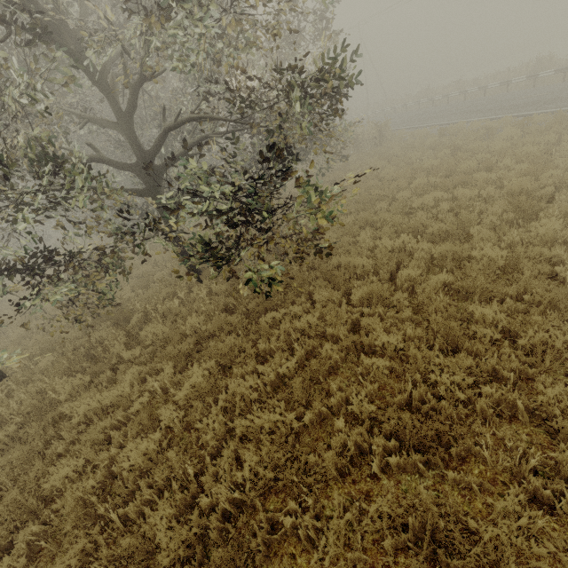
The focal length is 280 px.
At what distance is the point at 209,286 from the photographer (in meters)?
9.38

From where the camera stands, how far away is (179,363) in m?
6.54

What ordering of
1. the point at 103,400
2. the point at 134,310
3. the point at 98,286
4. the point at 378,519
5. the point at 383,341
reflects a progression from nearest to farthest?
the point at 378,519
the point at 383,341
the point at 103,400
the point at 98,286
the point at 134,310

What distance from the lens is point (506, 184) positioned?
8.27m

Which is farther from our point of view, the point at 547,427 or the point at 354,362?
the point at 354,362

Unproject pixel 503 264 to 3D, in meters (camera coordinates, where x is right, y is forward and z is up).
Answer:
(4.48, 5.79, 0.39)

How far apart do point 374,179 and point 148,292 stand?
36.2 ft

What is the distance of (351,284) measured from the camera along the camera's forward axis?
666cm

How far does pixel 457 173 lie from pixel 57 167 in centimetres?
1215

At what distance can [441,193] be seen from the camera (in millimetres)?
9242

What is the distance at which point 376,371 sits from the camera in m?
4.68

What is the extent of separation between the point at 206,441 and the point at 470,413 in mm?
3942

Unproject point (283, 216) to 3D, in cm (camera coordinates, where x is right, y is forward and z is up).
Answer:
(-1, 538, 127)

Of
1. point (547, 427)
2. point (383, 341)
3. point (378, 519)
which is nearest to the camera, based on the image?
point (378, 519)

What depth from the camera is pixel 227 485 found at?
382cm

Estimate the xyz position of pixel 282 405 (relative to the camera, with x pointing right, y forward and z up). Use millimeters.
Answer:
(-21, 4441, -1895)

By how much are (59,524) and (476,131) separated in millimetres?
20914

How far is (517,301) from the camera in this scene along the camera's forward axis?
5.26 metres

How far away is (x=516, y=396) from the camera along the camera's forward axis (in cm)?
359

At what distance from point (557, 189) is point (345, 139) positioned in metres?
9.21

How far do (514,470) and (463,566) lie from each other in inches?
46.9

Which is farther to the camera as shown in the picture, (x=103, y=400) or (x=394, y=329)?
(x=103, y=400)

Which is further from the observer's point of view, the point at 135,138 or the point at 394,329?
the point at 135,138
